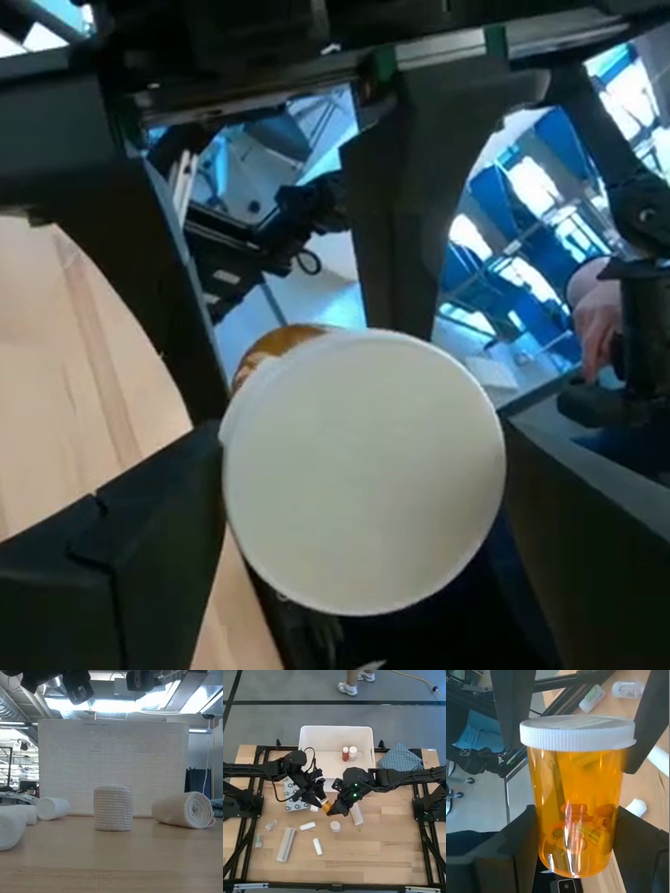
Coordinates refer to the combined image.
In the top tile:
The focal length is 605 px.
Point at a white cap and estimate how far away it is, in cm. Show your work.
Location: (361, 466)
Endpoints: (351, 329), (377, 615)
Apparent span = √((377 − 351)² + (615 − 329)²) = 287 px
Actual span ≈ 4.6 cm
Distance = focal length × actual span ÷ apparent span = 605 × 4.6 ÷ 287 = 9.7 cm
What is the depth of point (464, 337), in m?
3.668
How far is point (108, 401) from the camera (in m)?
0.494
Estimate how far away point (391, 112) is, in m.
0.123
